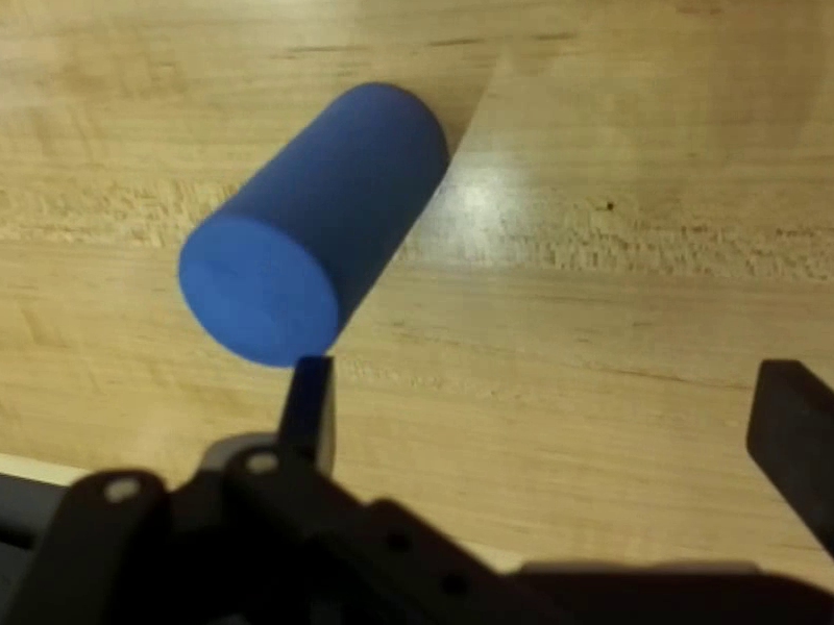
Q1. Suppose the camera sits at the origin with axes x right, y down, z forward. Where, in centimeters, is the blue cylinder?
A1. (-2.3, -0.9, 14.5)

